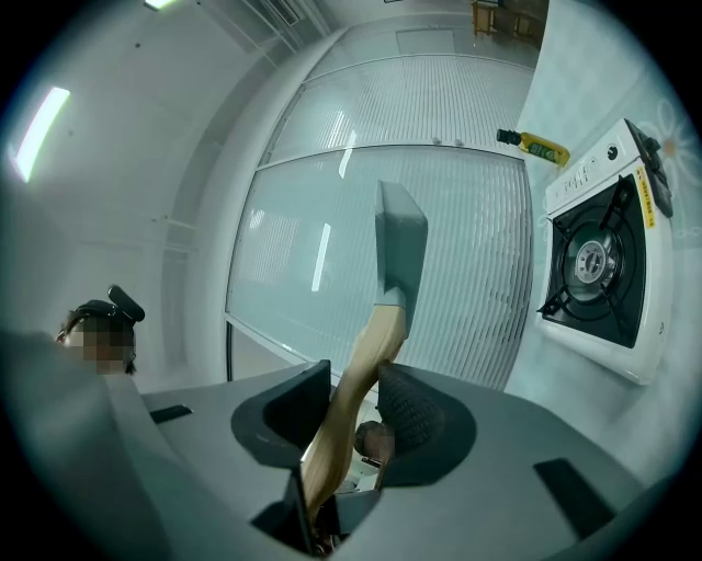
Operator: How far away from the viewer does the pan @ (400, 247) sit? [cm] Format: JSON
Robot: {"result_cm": 10.5}
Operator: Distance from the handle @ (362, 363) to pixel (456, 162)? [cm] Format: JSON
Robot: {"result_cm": 78.5}
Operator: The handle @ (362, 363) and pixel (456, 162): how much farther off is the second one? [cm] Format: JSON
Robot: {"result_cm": 40.4}
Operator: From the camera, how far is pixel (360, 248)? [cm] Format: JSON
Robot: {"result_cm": 65.8}
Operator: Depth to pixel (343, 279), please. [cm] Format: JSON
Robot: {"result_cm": 68.3}
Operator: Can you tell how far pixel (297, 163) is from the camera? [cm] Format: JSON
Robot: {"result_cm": 82.5}
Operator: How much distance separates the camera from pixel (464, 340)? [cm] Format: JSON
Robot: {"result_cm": 49.5}
